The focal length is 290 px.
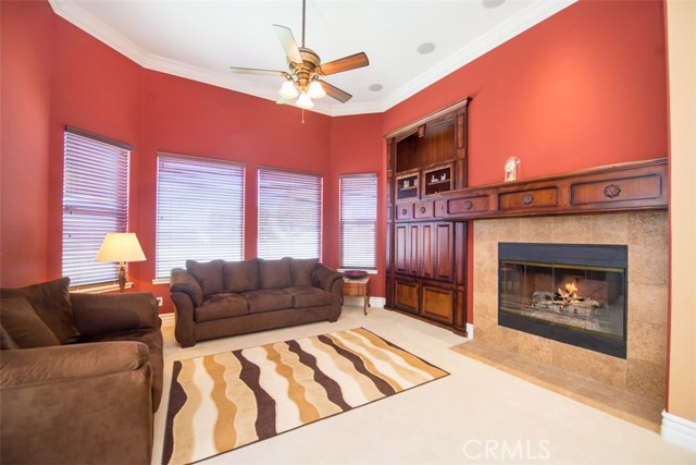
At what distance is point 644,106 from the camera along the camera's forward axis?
237 cm

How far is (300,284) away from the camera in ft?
15.3

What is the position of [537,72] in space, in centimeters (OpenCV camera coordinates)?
(205, -173, 310)

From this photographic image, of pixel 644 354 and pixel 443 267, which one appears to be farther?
pixel 443 267

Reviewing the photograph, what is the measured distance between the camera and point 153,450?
5.81 feet

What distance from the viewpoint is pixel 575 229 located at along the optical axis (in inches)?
109

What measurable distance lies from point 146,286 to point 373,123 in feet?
14.9

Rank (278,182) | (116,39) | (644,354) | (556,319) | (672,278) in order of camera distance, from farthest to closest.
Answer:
(278,182) > (116,39) > (556,319) > (644,354) > (672,278)

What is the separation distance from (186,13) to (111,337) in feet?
11.2

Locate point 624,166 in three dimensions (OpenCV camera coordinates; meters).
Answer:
(2.07, -0.50, 2.15)

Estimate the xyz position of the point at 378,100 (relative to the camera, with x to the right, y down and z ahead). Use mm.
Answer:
(570, -2422, 5285)

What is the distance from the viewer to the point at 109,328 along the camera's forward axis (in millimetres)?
2438

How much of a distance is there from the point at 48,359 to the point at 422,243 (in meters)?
4.05

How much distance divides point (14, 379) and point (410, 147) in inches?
197

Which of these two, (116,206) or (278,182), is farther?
(278,182)

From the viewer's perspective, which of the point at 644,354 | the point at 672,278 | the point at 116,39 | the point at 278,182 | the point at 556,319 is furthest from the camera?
the point at 278,182

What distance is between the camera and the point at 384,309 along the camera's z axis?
5082 millimetres

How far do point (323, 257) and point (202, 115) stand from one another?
10.2 feet

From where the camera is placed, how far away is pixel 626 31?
97.5 inches

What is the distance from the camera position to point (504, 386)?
8.35ft

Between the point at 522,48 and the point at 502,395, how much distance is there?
3.60 metres

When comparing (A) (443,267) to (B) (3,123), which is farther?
(A) (443,267)

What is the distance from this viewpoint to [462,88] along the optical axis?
12.9 ft
